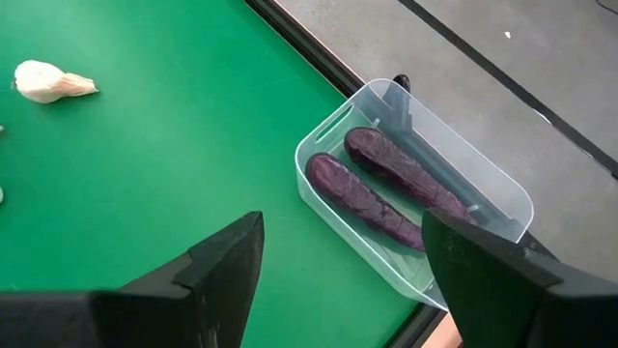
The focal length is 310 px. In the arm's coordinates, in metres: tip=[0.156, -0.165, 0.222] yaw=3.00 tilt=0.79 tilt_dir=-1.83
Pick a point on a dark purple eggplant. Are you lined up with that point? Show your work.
Dark purple eggplant: at (335, 183)
Spot straight below the gripper: (291, 283)
Offset right in the image: about 0.038 m
Offset up in the image: about 0.089 m
Image right, in the arm's axes = (cos(yaw), sin(yaw)) = (cos(3.00), sin(3.00)) = (-0.990, 0.141)
Image up, in the arm's axes = (-sin(yaw), cos(yaw)) = (-0.141, -0.990)
Move = offset right * image right + offset up * image up = 0.038 * (-0.990, 0.141) + 0.089 * (-0.141, -0.990) = (-0.050, -0.083) m
Goal = tip + move = (0.156, -0.165) + (-0.050, -0.083) = (0.106, -0.248) m
Length of the move = sqrt((-0.050)^2 + (-0.083)^2) = 0.097 m
Lined up (within 0.02 m)? 0.097 >= 0.02, so no
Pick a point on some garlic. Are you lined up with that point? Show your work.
Garlic: at (43, 83)
Spot straight below the gripper: (291, 283)
Offset right in the image: about -0.266 m
Offset up in the image: about 0.187 m
Image right, in the arm's axes = (cos(yaw), sin(yaw)) = (cos(3.00), sin(3.00)) = (-0.990, 0.141)
Image up, in the arm's axes = (-sin(yaw), cos(yaw)) = (-0.141, -0.990)
Move = offset right * image right + offset up * image up = -0.266 * (-0.990, 0.141) + 0.187 * (-0.141, -0.990) = (0.237, -0.223) m
Goal = tip + move = (0.156, -0.165) + (0.237, -0.223) = (0.393, -0.388) m
Length of the move = sqrt(0.237^2 + (-0.223)^2) = 0.325 m
Lined up (within 0.02 m)? 0.325 >= 0.02, so no
